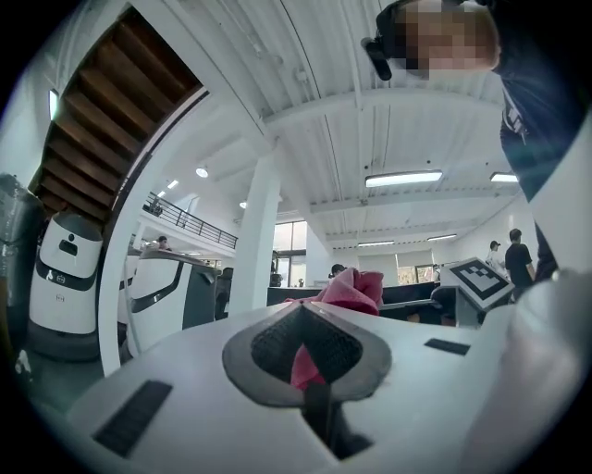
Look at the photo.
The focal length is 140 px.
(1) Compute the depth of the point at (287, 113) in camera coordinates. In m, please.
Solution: 1.17 metres
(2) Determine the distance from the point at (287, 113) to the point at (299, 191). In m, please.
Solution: 1.31 metres
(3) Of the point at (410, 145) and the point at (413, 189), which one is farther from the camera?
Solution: the point at (413, 189)
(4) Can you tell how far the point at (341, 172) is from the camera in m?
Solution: 2.08 metres
